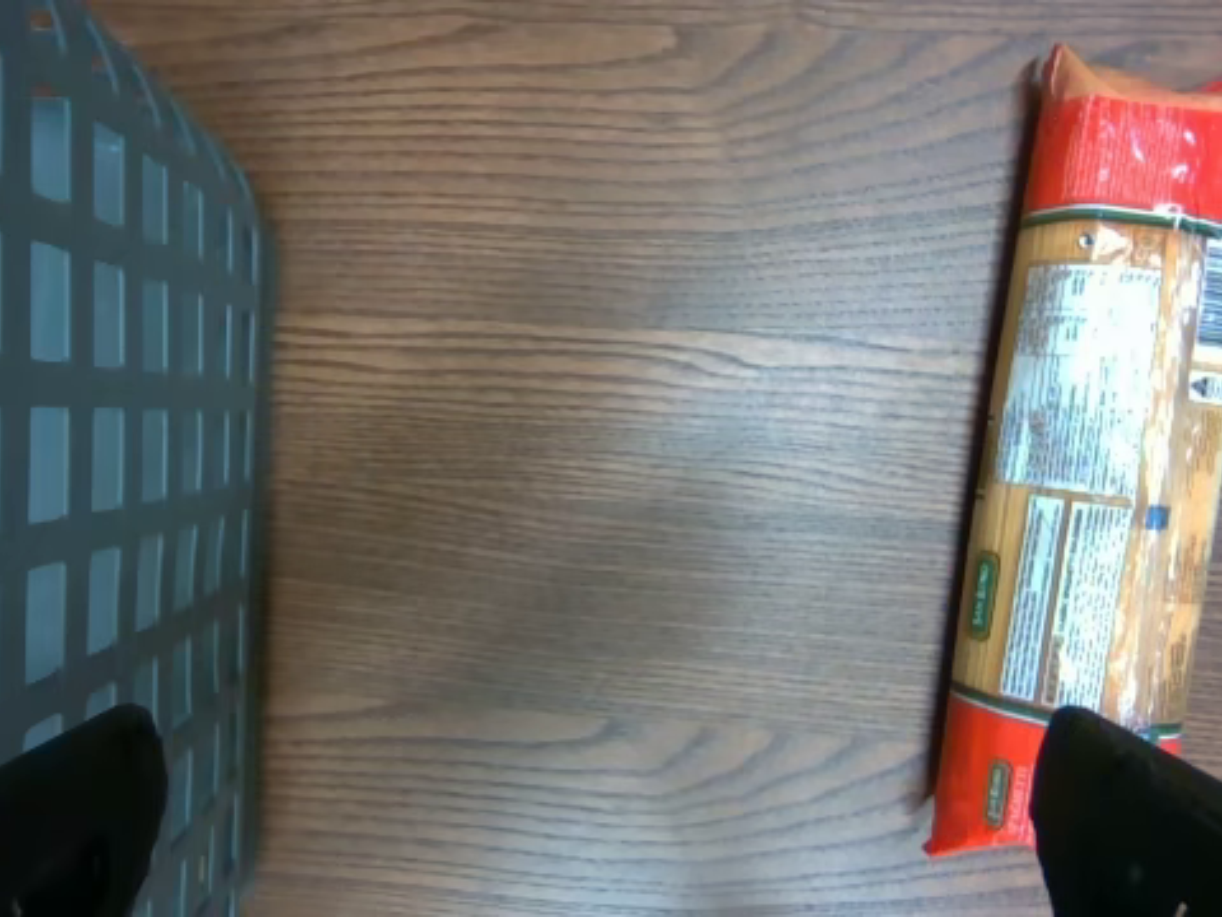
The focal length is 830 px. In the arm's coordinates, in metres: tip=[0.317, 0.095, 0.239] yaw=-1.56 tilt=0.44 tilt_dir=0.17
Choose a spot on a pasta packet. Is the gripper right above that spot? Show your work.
Pasta packet: at (1159, 164)
Where the gripper would land: (627, 531)
Gap right in the image ≈ 0.188 m
Gap up in the image ≈ 0.138 m
Image right, in the arm's axes = (cos(yaw), sin(yaw)) = (cos(-1.56), sin(-1.56)) = (0.011, -1.000)
Image up, in the arm's axes = (-sin(yaw), cos(yaw)) = (1.000, 0.011)
Move = gap right × image right + gap up × image up = 0.188 × (0.011, -1.000) + 0.138 × (1.000, 0.011) = (0.140, -0.186) m
New position = tip + move = (0.317, 0.095) + (0.140, -0.186) = (0.457, -0.091) m
Distance to move = √(0.140² + (-0.186)²) = 0.233 m
Lined up (within 0.02 m)? 0.233 ≥ 0.02, so no
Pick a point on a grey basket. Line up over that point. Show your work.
Grey basket: at (16, 253)
Where the gripper would land: (627, 531)
Gap right in the image ≈ -0.138 m
Gap up in the image ≈ 0.079 m
Image right, in the arm's axes = (cos(yaw), sin(yaw)) = (cos(-1.56), sin(-1.56)) = (0.011, -1.000)
Image up, in the arm's axes = (-sin(yaw), cos(yaw)) = (1.000, 0.011)
Move = gap right × image right + gap up × image up = -0.138 × (0.011, -1.000) + 0.079 × (1.000, 0.011) = (0.077, 0.139) m
New position = tip + move = (0.317, 0.095) + (0.077, 0.139) = (0.394, 0.234) m
Distance to move = √(0.077² + 0.139²) = 0.159 m
Lined up already (within 0.02 m)? 0.159 ≥ 0.02, so no
